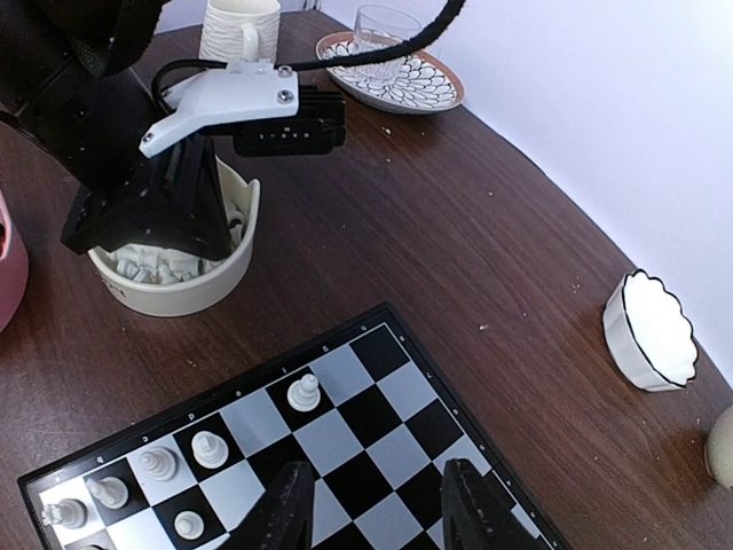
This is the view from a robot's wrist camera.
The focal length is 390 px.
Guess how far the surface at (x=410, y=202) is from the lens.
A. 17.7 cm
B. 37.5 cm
B. 37.5 cm
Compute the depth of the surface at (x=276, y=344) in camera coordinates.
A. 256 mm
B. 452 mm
A. 256 mm
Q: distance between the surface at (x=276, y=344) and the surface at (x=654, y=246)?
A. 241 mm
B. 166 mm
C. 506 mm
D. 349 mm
C. 506 mm
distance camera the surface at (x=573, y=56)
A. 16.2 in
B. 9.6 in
A. 16.2 in
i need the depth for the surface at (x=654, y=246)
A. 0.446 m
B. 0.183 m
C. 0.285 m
A. 0.446 m
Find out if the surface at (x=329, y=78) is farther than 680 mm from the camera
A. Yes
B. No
B. No
